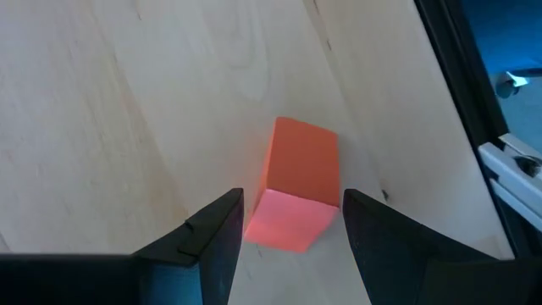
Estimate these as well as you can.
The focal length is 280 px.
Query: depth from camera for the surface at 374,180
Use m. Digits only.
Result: 0.134
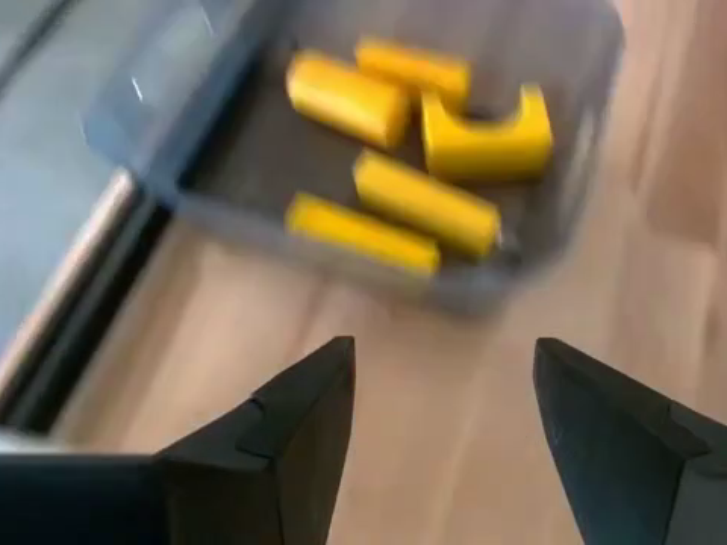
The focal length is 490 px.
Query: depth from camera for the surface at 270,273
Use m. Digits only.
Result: 0.257
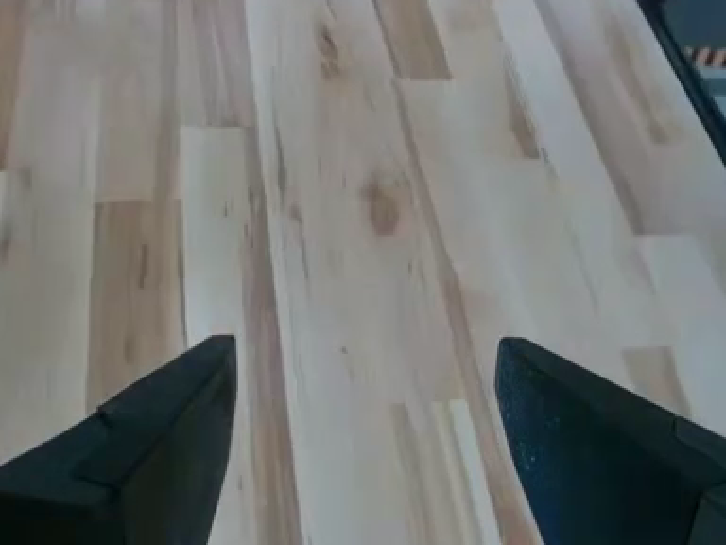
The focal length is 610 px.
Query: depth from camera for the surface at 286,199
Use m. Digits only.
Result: 0.334
